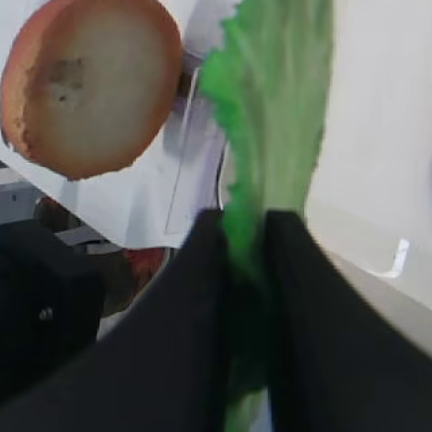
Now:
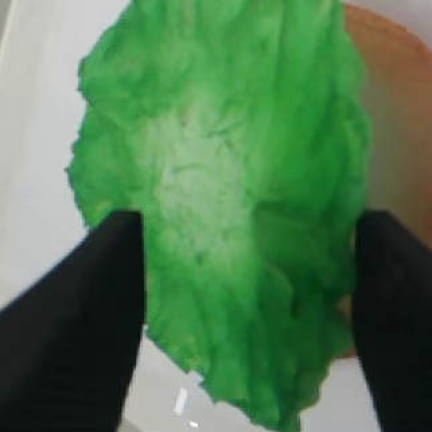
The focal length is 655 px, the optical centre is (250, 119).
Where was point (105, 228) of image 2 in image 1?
on the gripper
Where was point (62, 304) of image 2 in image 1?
on the gripper
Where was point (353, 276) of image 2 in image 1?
on the gripper
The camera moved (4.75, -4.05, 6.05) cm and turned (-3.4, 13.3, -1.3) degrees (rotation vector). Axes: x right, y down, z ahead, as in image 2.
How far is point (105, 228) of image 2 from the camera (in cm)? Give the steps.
Match in image 1: it moves with the camera, so can't triangulate
Depth by eye ≈ 10.9 cm
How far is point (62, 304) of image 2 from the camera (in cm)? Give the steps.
Match in image 1: it moves with the camera, so can't triangulate
Depth by eye ≈ 8.4 cm
